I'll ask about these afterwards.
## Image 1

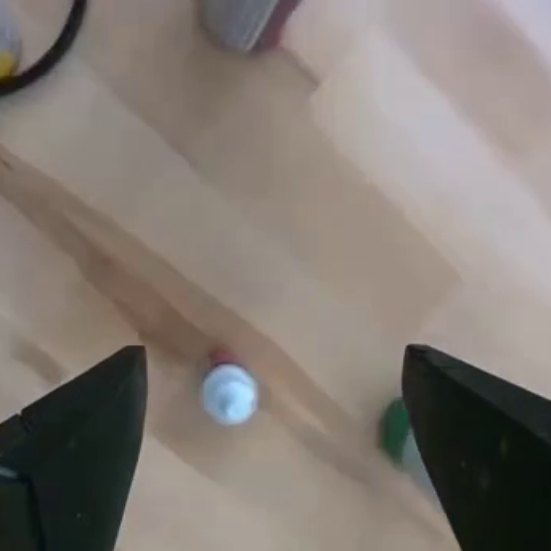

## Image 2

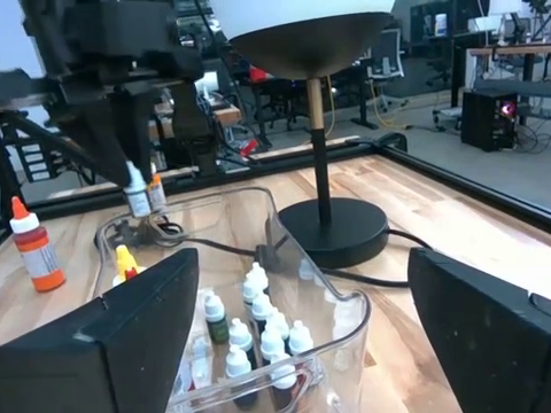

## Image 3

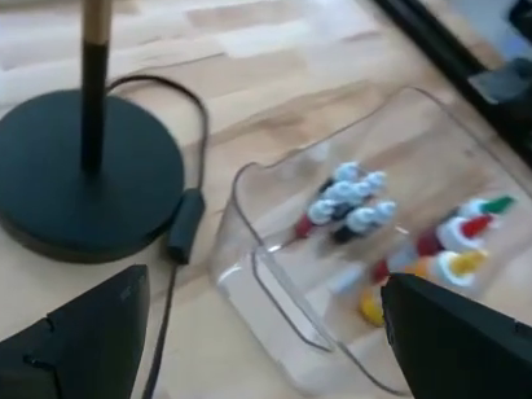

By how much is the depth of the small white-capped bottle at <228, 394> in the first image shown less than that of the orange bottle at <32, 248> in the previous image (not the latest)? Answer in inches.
10.7 inches.
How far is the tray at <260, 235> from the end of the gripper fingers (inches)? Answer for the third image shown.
10.6 inches.
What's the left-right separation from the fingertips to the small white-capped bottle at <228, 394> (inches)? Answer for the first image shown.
Left by 0.5 inches.
